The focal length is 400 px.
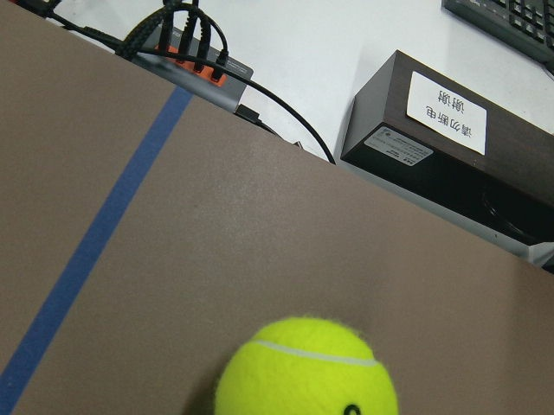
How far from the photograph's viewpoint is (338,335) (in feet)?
0.487

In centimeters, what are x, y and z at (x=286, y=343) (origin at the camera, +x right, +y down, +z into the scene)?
(0.3, 4.9, 14.3)

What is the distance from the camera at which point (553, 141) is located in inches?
14.90

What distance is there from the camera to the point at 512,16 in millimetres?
516

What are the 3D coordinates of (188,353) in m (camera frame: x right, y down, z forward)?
(-0.039, 0.065, 0.175)

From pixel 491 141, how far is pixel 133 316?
32.1 centimetres

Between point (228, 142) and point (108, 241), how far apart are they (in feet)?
0.260

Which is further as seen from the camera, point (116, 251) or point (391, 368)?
point (391, 368)

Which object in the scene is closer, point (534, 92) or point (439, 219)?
point (439, 219)

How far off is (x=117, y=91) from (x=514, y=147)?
1.083 ft

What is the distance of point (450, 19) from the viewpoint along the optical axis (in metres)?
0.497

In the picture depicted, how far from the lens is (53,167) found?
0.593 ft

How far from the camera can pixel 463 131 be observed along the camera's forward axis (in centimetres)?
33.8

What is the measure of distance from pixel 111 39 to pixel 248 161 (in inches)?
6.56

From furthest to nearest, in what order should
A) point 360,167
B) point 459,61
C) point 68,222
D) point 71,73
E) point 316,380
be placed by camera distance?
1. point 459,61
2. point 360,167
3. point 71,73
4. point 68,222
5. point 316,380

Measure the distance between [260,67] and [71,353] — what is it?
29.3cm

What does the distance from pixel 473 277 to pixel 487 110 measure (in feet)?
0.618

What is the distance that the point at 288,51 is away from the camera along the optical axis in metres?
0.392

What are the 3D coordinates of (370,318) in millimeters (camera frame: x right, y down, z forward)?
(49, 59, 210)

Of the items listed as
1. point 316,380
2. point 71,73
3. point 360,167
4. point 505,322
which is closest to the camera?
point 316,380

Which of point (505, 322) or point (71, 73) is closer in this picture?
point (71, 73)

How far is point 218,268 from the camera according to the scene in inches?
7.53

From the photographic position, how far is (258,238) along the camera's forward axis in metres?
0.203
